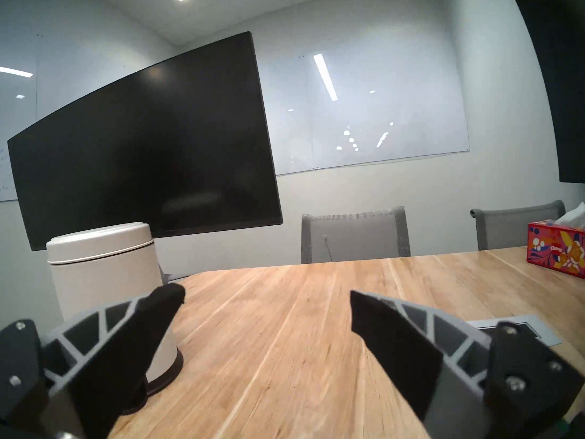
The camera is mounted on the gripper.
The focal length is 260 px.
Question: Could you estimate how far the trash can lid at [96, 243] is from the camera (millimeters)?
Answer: 337 mm

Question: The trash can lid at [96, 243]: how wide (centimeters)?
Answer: 4.1 cm

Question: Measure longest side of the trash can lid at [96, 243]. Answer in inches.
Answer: 5.9 in

